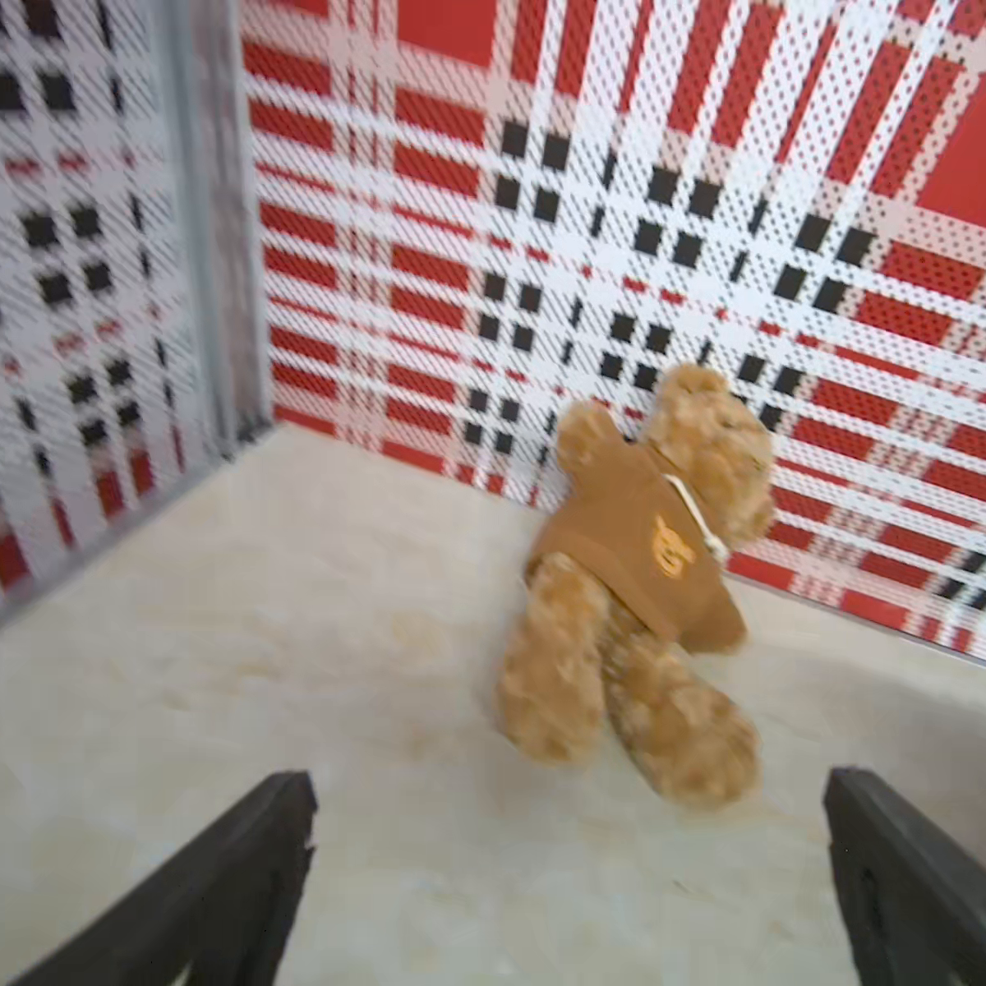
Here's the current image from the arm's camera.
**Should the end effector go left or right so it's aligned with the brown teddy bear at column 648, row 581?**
right

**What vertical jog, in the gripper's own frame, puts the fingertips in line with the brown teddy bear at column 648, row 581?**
down by 4.9 inches

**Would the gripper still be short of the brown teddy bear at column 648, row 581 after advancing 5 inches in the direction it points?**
yes

